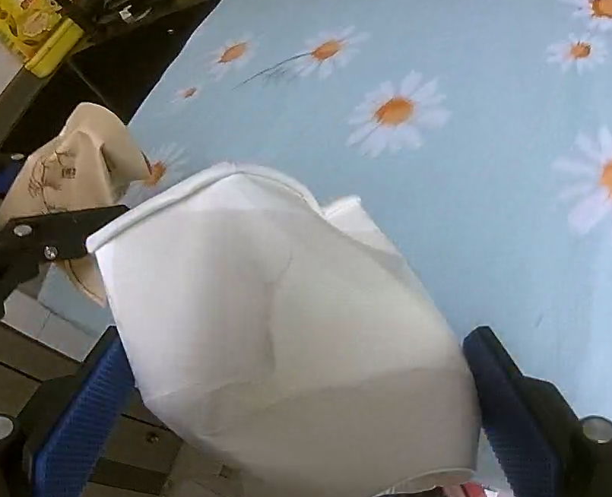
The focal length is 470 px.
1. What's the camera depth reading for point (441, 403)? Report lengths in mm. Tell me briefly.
Measured from the camera, point (441, 403) is 96 mm away.
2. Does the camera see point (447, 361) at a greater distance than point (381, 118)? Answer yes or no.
no
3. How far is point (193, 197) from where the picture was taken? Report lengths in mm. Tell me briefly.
The distance from the camera to point (193, 197) is 99 mm.
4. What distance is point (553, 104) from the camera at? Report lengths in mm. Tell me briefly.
The depth of point (553, 104) is 204 mm.
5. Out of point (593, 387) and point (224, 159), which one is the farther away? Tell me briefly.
Between point (593, 387) and point (224, 159), the greater distance from the camera belongs to point (224, 159).
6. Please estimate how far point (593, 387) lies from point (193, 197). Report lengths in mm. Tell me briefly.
Point (593, 387) and point (193, 197) are 146 mm apart.
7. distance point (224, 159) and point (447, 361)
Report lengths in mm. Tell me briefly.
The straight-line distance between point (224, 159) and point (447, 361) is 233 mm.
